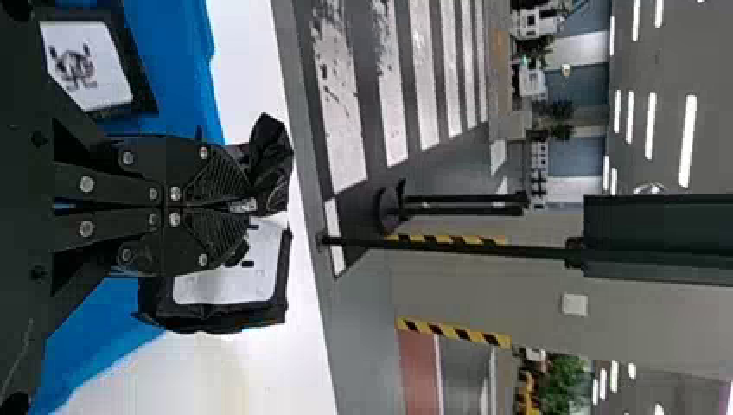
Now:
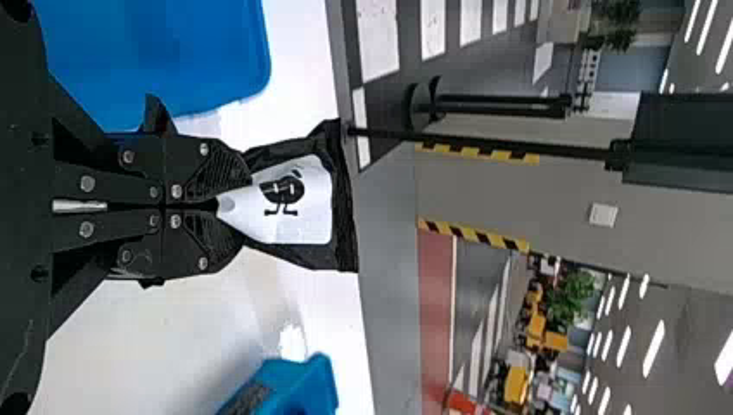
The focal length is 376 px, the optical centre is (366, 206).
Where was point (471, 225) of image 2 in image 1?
[449, 323]
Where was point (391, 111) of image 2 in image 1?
[362, 216]
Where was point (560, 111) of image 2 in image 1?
[518, 210]
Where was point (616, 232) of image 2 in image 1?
[590, 322]
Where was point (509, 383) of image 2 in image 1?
out of view
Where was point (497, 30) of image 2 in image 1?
[453, 134]
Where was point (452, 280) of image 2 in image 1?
[437, 380]
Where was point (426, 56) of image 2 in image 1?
[391, 163]
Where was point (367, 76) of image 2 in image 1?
[338, 188]
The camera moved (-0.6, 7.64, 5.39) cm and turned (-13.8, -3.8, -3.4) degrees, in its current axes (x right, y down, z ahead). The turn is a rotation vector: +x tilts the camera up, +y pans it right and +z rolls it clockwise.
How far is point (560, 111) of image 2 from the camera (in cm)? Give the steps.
Same point in image 1: (518, 210)
Lens distortion: small
Corrected for the turn = (518, 210) rotated by (13.8, 3.8, 3.4) degrees = (554, 127)
Parallax in y = 127 - 111 = 16 px
Pixels from centre = 127 - 206 = -79 px
Depth = (focal length * move down - pixels from centre * move ahead) / parallax = (376 * 7.64 - (-79) * 5.39) / 16 = (2872.64 - (-425.81)) / 16 = 3298.45 / 16 = 206.2 cm
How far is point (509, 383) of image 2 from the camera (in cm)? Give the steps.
Same point in image 1: out of view, so can't triangulate
Depth by eye: about 801.0 cm
